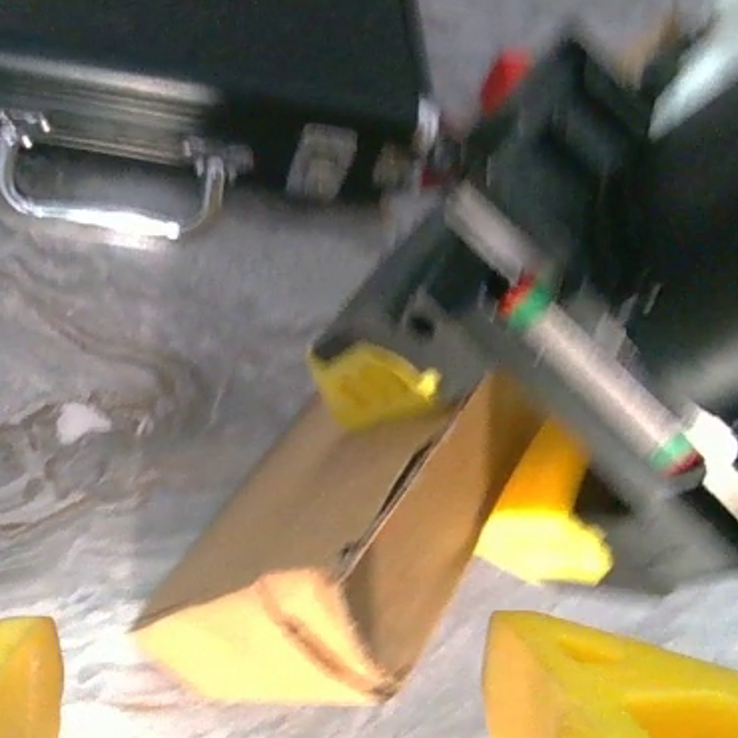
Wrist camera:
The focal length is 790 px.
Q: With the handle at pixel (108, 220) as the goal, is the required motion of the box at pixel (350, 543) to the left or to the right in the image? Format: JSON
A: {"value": "left"}
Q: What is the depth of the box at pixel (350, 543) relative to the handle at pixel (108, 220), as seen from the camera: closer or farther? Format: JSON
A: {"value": "closer"}
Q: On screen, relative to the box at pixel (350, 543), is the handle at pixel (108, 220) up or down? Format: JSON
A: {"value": "up"}
